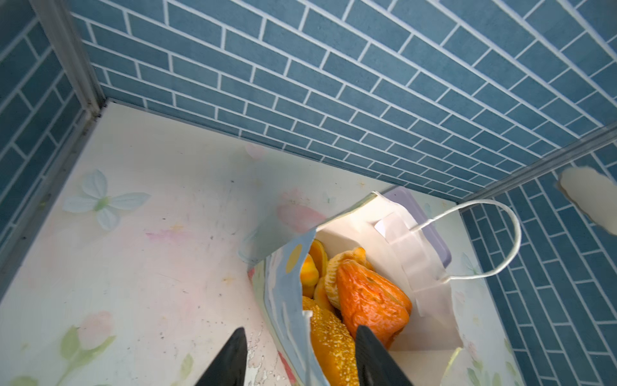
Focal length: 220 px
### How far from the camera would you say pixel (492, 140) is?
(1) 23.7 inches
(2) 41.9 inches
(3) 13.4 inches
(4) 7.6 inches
1

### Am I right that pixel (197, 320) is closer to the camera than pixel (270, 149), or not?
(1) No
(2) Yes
2

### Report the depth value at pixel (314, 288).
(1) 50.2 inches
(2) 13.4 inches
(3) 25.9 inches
2

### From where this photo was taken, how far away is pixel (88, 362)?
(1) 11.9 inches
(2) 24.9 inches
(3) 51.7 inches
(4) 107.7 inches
1

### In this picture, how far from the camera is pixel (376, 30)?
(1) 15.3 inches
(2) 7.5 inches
1

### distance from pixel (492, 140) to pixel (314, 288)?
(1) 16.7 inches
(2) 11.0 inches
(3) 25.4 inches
3

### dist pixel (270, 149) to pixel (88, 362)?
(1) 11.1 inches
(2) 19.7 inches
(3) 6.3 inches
2

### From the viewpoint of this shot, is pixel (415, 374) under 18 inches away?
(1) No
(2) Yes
2

